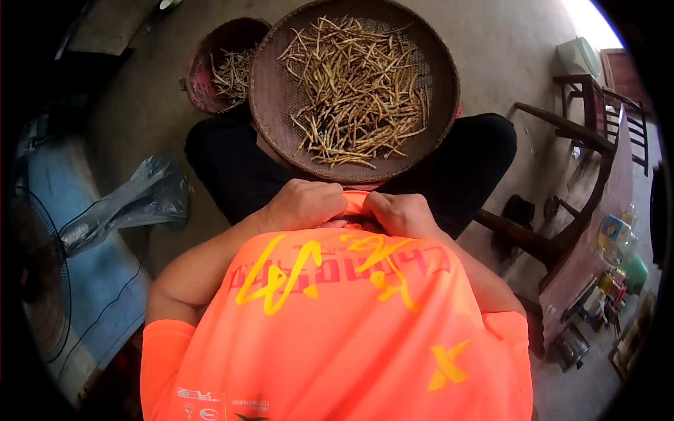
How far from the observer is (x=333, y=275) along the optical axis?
0.192 meters

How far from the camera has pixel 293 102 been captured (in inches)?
18.26

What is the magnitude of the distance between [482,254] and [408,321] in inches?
41.09

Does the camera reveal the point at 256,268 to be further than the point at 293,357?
Yes

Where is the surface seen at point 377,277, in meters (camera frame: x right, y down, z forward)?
(0.036, 0.058, 0.192)

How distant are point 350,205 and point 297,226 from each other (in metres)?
0.111

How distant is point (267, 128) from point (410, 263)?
1.361 ft

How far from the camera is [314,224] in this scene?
270 mm

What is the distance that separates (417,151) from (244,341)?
1.595 ft

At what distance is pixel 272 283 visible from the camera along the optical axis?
17.6cm

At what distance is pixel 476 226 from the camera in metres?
0.890

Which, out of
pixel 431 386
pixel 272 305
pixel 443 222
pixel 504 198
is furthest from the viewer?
pixel 504 198

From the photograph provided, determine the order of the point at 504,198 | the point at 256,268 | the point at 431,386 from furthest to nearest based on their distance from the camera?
the point at 504,198 > the point at 256,268 > the point at 431,386

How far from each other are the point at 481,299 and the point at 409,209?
0.172m

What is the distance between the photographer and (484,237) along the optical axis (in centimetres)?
87.1

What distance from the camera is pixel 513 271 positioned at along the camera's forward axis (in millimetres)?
821

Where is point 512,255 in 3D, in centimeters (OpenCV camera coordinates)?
(87.6, 21.0, 81.0)

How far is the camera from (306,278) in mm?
185

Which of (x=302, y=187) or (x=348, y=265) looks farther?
(x=302, y=187)

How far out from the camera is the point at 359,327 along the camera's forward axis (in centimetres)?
14.6

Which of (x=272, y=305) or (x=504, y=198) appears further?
(x=504, y=198)

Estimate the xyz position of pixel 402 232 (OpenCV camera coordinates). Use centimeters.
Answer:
(8.2, 2.3, 26.8)

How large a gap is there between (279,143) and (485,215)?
1.928 ft
